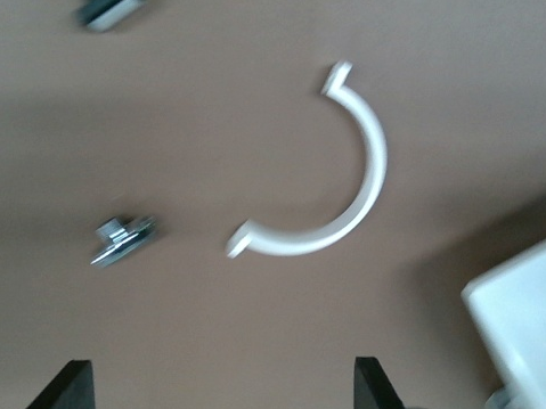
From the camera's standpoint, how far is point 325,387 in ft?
1.643

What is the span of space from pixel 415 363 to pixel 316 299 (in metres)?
0.147

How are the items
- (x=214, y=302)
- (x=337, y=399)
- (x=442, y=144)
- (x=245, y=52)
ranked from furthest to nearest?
1. (x=337, y=399)
2. (x=214, y=302)
3. (x=442, y=144)
4. (x=245, y=52)

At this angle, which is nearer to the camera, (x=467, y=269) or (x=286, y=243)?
(x=286, y=243)

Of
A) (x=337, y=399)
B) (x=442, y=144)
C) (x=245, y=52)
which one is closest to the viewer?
(x=245, y=52)

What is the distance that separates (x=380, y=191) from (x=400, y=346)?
184mm

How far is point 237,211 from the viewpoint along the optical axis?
419mm

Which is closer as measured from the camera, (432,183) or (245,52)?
(245,52)

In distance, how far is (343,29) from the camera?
0.375 meters

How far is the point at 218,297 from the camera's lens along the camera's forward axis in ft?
1.471

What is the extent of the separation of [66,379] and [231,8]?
316mm

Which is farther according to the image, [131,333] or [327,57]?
[131,333]

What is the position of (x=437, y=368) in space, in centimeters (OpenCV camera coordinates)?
(18.5, 18.6, 50.8)

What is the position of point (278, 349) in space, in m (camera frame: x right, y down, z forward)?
(0.006, 0.156, 0.477)

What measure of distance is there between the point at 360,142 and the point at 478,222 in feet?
0.496

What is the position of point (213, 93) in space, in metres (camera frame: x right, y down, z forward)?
(-0.052, -0.096, 0.381)

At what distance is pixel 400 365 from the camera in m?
0.501

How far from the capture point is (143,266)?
428 millimetres

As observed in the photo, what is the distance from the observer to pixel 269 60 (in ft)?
1.237

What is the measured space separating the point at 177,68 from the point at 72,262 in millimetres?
211

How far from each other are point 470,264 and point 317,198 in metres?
0.181

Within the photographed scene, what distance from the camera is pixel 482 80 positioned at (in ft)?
1.321

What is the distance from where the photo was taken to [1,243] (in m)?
0.405
